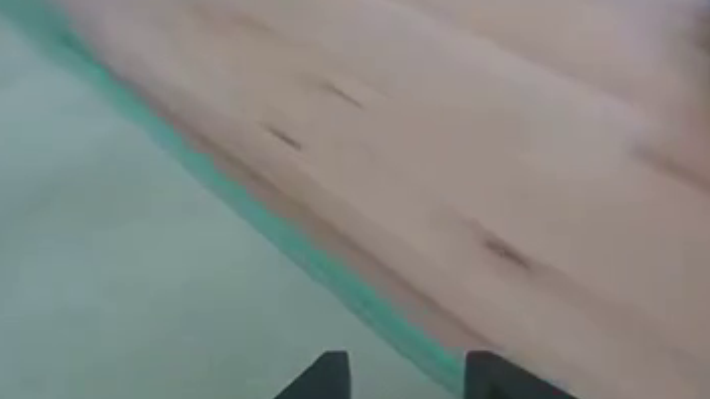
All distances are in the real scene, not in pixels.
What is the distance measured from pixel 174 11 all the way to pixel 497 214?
161 millimetres

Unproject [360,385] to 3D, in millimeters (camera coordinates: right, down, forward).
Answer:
(1, 41, 142)

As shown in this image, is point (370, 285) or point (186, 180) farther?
point (186, 180)

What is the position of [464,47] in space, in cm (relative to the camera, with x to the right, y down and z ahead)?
(3.8, -5.3, 23.6)

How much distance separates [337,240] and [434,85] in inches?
2.94

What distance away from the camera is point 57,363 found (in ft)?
0.49

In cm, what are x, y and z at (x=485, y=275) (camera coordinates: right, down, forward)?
(3.2, 1.9, 16.2)

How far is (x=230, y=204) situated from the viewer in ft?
0.61

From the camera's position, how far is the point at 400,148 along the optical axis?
0.20 m

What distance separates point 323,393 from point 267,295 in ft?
0.26

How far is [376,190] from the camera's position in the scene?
0.612 ft

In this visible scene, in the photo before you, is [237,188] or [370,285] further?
[237,188]

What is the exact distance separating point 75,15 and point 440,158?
168 mm

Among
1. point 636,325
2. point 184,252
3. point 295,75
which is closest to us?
point 636,325

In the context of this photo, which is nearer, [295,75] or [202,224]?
[202,224]

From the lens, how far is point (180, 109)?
218mm

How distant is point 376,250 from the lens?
0.558 feet

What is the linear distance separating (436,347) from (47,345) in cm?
9.3

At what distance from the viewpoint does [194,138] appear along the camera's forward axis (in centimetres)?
20.7

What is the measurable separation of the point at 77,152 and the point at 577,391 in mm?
160

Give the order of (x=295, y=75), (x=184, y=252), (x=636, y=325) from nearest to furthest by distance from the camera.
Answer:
(x=636, y=325) < (x=184, y=252) < (x=295, y=75)

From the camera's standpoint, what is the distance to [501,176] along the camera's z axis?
188mm

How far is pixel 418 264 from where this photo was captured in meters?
0.17
